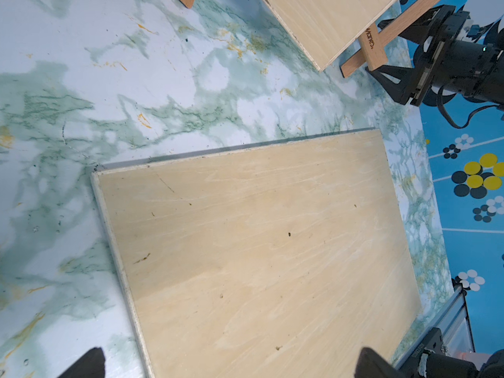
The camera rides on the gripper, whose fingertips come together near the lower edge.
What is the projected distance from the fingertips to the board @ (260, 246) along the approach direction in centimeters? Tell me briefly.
Approx. 14.7 cm.

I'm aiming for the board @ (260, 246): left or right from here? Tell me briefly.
For the board @ (260, 246), it's right.

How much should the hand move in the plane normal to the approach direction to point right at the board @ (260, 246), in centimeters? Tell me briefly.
It's 3.4 cm to the right and 4.8 cm down.

